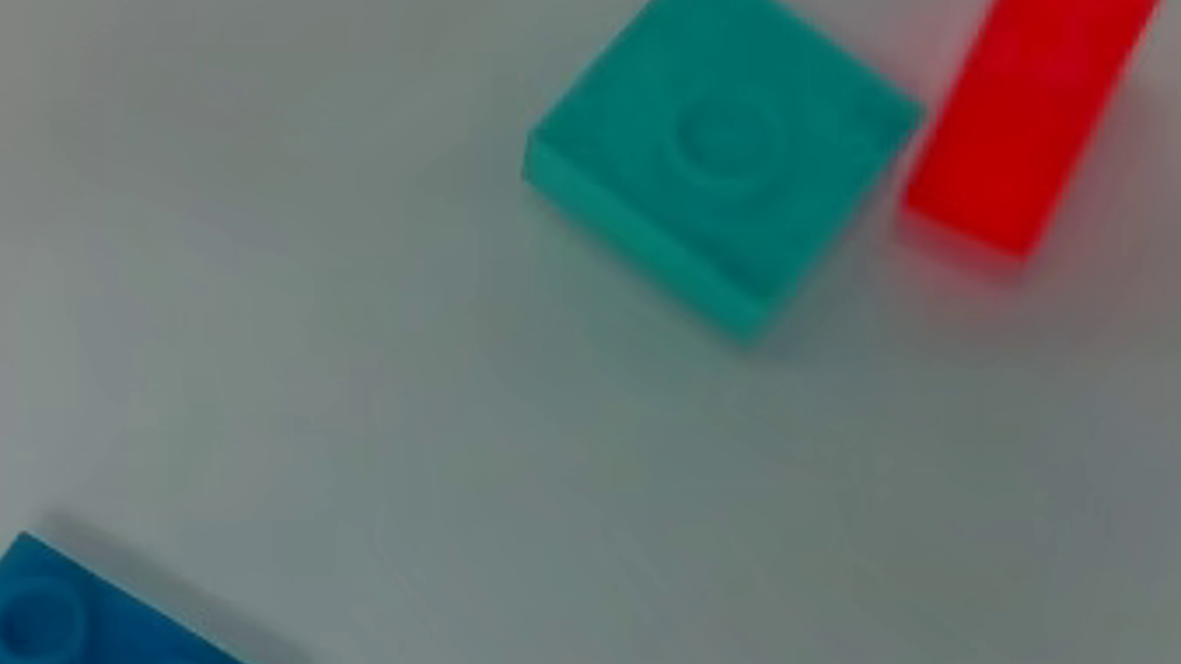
Is the width of the teal block located at (725, 141) above 15 mm?
Yes.
depth from camera for the red block located at (1039, 92)
~223 mm.
